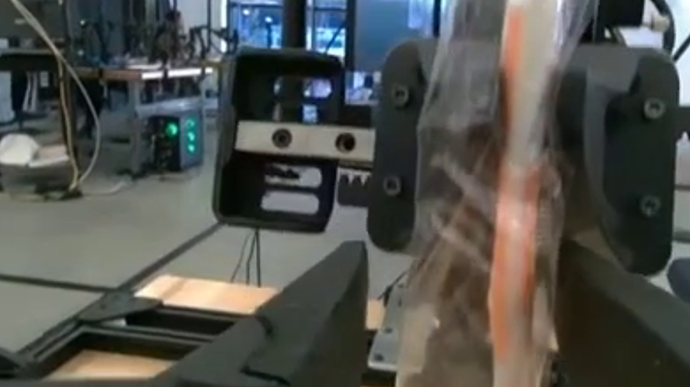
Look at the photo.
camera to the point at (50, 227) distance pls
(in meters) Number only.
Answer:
3.544
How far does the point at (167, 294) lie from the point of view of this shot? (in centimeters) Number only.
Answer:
69.9
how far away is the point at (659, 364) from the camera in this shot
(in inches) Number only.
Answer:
2.6
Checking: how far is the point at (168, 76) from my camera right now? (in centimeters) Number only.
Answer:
485.4
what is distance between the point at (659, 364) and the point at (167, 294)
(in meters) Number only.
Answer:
0.685
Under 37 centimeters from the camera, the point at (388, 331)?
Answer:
Nope.
